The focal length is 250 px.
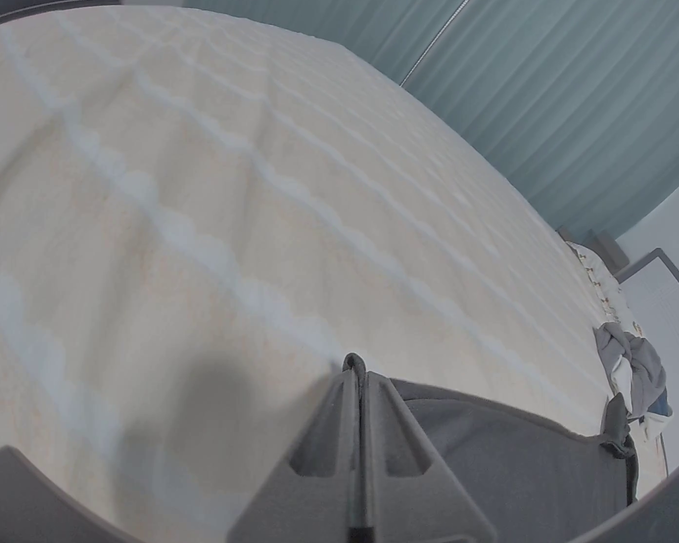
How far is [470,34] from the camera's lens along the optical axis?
0.825 m

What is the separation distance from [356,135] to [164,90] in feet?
0.665

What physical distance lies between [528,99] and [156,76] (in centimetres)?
154.7

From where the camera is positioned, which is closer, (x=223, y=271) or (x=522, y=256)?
(x=223, y=271)

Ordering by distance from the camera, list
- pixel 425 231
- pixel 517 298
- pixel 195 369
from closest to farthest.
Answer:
pixel 195 369 < pixel 425 231 < pixel 517 298

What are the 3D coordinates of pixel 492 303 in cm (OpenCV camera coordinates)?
(14.6, 3.4, 21.9)

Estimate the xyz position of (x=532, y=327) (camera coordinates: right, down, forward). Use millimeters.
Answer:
(220, 70, 243)

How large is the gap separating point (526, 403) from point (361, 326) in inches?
6.59

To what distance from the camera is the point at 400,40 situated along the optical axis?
3.150 ft

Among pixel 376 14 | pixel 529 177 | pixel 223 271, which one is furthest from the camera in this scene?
pixel 529 177

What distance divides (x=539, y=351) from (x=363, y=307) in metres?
0.228

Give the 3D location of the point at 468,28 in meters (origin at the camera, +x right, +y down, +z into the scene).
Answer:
(0.615, -1.183, 0.809)

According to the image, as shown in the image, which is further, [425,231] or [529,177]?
[529,177]

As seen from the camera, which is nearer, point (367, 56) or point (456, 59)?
point (456, 59)

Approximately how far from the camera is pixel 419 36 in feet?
3.014

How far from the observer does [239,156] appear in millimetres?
152

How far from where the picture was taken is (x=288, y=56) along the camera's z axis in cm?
35.1

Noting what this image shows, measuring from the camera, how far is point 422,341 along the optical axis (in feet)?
0.487

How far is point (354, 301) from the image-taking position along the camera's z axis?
0.139 m

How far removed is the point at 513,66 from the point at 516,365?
1.471 m

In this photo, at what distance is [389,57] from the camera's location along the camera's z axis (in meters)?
1.030

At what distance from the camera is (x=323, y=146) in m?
0.217

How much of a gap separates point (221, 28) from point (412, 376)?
54.9cm
